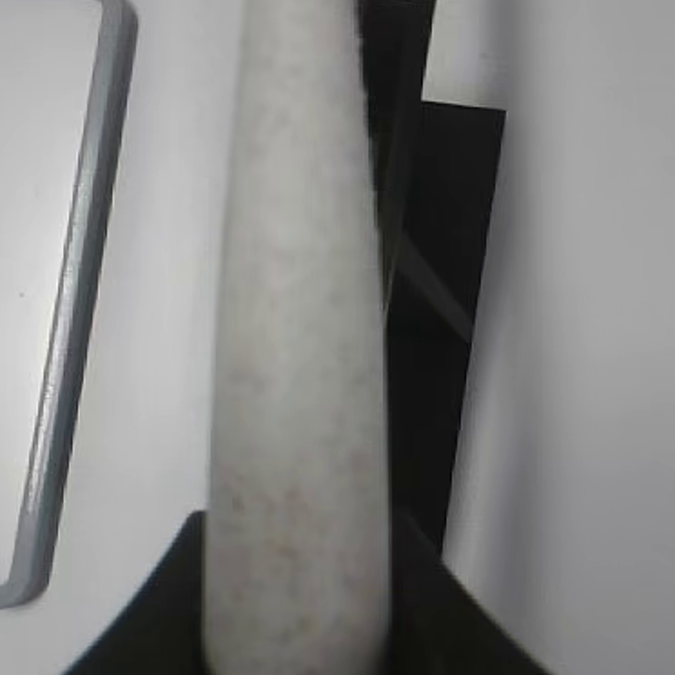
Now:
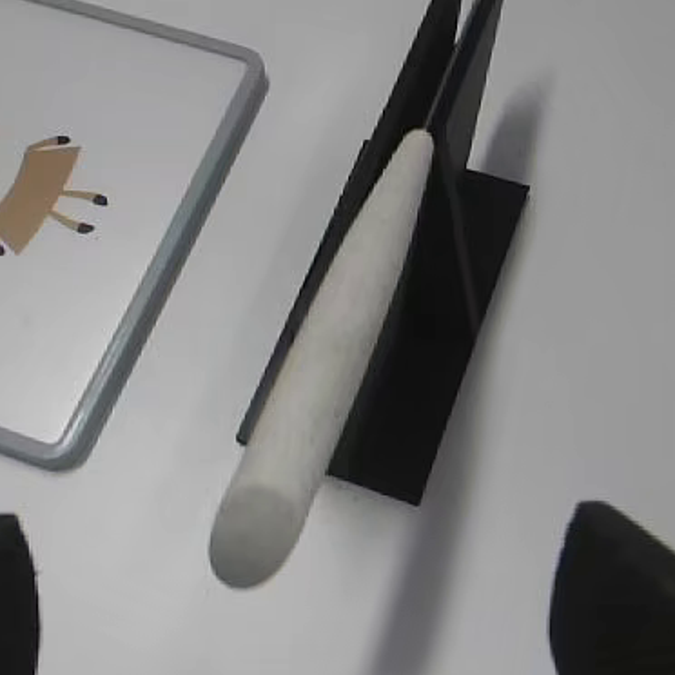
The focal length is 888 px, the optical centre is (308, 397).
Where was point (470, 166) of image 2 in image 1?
[425, 90]
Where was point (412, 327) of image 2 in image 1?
[392, 348]
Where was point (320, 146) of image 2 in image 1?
[224, 103]
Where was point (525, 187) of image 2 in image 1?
[500, 112]
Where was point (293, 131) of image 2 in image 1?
[184, 88]
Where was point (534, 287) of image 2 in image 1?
[533, 253]
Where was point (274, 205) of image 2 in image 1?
[186, 205]
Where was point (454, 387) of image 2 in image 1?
[455, 412]
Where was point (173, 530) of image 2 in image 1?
hidden
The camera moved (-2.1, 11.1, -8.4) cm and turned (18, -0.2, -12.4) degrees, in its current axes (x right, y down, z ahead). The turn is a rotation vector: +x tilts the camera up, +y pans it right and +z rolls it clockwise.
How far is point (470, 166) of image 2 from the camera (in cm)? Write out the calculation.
Match in image 1: (425, 90)
Lens distortion: small
With the camera's turn undone = (425, 90) rotated by (-18, 0.2, 12.4) degrees = (453, 409)
Parallax in y = 409 − 166 = 243 px
Pixels from centre = 409 − 397 = 12 px
Depth = (focal length × move down − pixels from centre × move ahead) / parallax = (888 × 11.1 − 12 × (-8.4)) / 243 = (9856.8 − (-100.8)) / 243 = 9957.6 / 243 = 41.0 cm
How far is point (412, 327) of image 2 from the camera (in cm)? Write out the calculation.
Match in image 1: (392, 348)
Lens distortion: small
With the camera's turn undone = (392, 348) rotated by (-18, 0.2, 12.4) degrees = (376, 651)
Parallax in y = 651 − 327 = 324 px
Pixels from centre = 651 − 397 = 254 px
Depth = (focal length × move down − pixels from centre × move ahead) / parallax = (888 × 11.1 − 254 × (-8.4)) / 324 = (9856.8 − (-2133.6)) / 324 = 11990.4 / 324 = 37.0 cm
